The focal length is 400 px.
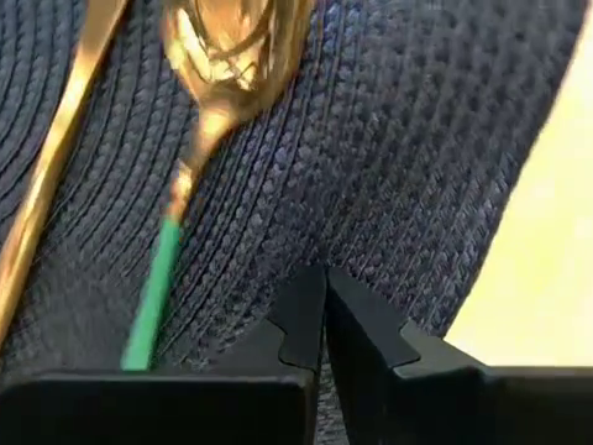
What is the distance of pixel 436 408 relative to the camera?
0.142ft

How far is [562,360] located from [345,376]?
61mm

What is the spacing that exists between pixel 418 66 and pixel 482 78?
15 mm

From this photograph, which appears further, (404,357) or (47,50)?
(47,50)

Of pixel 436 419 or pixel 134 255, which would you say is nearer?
pixel 436 419

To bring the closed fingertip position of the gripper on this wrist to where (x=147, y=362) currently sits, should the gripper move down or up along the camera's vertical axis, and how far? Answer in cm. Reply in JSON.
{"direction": "down", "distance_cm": 2.1}

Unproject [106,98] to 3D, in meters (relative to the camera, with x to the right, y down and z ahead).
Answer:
(-0.052, -0.034, 0.109)

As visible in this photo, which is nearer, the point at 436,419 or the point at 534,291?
the point at 436,419

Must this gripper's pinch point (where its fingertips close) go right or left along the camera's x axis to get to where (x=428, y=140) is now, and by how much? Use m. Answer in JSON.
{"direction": "right", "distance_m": 0.022}

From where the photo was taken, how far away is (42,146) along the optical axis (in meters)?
0.110

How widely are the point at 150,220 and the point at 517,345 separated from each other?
0.103m

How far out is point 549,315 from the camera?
0.331 ft

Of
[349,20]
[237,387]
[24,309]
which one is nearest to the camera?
[237,387]

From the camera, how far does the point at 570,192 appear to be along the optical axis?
0.097 metres

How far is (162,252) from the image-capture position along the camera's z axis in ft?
0.363

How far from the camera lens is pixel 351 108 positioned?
3.85 inches

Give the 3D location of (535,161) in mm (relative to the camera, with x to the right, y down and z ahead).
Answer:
(58, -15, 97)

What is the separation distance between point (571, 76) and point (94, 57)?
119 millimetres

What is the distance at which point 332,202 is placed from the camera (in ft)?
0.336

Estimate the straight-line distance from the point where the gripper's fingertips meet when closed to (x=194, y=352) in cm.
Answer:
4.3

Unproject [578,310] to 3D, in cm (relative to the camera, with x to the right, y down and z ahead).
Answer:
(7.1, 2.2, 10.0)

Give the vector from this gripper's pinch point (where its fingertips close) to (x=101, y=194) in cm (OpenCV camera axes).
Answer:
(-6.5, -2.6, 0.2)

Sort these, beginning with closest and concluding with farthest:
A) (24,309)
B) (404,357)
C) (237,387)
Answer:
(237,387) → (404,357) → (24,309)

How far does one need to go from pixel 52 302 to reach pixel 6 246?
0.067 ft

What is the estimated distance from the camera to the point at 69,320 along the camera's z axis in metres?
0.117

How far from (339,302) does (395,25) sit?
6.7 cm

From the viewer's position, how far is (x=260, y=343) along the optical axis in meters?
0.065
